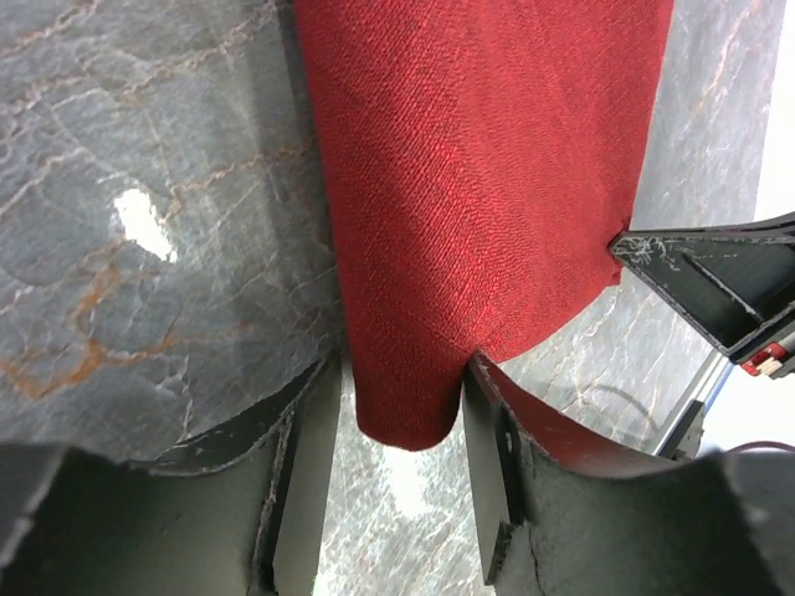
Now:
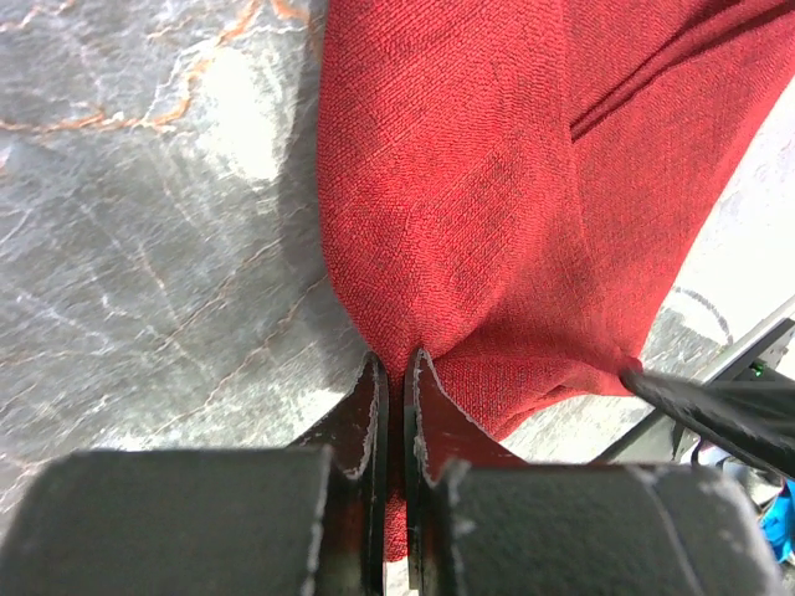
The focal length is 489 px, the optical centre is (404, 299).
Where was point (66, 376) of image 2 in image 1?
out of view
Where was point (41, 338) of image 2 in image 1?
out of view
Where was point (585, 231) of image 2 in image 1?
hidden
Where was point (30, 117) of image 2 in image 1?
out of view
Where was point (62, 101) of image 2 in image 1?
out of view
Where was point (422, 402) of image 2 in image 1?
on the gripper
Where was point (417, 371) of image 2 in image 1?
on the gripper
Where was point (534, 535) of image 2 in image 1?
on the gripper
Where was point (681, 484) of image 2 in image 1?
on the gripper
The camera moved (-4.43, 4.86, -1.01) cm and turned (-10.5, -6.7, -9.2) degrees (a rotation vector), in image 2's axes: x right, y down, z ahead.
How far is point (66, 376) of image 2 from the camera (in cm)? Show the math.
In image 1: out of view, so can't triangulate
Depth ~ 11.7 cm
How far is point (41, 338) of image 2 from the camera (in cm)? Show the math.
In image 1: out of view, so can't triangulate
Depth ~ 11.0 cm
